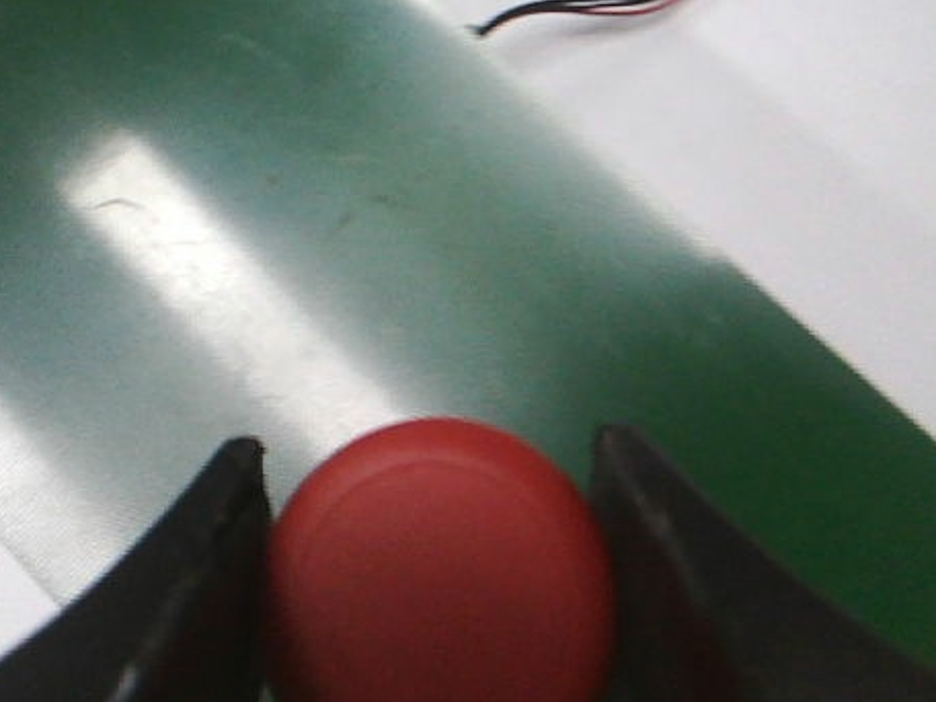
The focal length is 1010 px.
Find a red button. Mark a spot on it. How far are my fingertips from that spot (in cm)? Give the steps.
Where the fingertips would meet: at (450, 514), depth: about 11.7 cm
Red button: at (442, 583), depth: about 10.5 cm
Forward = object depth - fingertip depth = 10.5 - 11.7 = -1.2 cm
Right of the fingertips: about -0.1 cm
Down from the fingertips: about 0.4 cm
Straight-line distance = sqrt(forward^2 + right^2 + down^2) = sqrt((-1.2)^2 + (-0.1)^2 + 0.4^2) = 1.3 cm
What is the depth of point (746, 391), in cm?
21.3
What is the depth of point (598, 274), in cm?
22.1
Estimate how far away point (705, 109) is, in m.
0.307
